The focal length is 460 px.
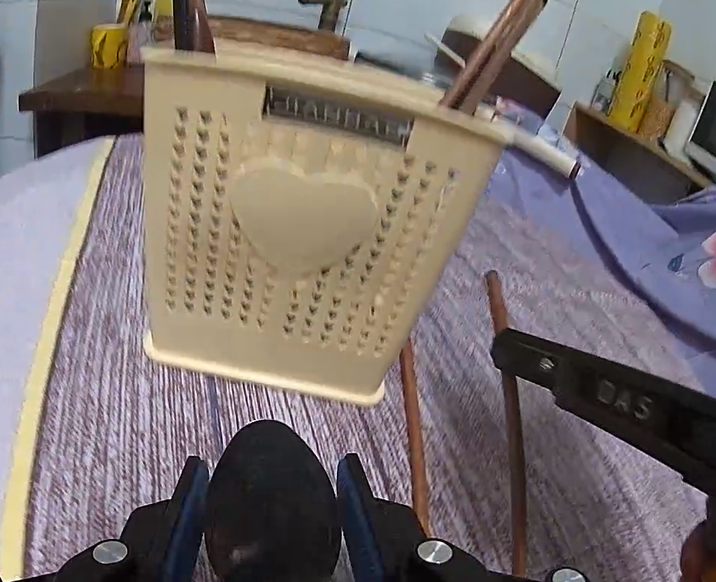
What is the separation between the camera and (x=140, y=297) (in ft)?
0.837

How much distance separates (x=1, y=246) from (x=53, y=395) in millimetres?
156

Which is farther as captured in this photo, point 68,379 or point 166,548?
point 68,379

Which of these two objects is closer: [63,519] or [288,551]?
[288,551]

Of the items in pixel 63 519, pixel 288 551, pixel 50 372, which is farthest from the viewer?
pixel 50 372

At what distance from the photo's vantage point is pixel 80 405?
0.597 ft

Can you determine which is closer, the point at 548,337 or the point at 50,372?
the point at 50,372

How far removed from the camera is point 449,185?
0.560 ft

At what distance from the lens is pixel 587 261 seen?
1.862 ft

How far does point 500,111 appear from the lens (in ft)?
2.785

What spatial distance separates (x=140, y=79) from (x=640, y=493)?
0.992m

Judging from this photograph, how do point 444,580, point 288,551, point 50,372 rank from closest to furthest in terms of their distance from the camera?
point 444,580 < point 288,551 < point 50,372

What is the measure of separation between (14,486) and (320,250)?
0.165m

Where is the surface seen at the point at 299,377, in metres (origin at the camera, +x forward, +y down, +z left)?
(0.232, 0.045, 0.030)

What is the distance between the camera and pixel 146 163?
0.161m

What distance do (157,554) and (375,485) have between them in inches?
5.75

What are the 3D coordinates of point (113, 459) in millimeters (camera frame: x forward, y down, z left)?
(167, 72, 105)

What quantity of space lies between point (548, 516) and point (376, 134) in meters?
0.210

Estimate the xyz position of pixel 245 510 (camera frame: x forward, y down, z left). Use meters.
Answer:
(0.095, 0.051, 0.025)

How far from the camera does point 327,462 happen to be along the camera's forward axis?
0.204 metres

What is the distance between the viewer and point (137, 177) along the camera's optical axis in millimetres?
373

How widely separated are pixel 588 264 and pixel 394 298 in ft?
1.521

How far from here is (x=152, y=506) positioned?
8.4 centimetres
